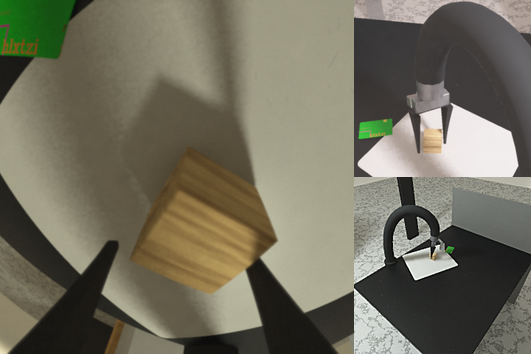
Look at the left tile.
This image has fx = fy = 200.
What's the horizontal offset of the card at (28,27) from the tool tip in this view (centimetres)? 9.1 centimetres to the left
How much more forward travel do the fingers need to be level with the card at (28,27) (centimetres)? 0.7 centimetres
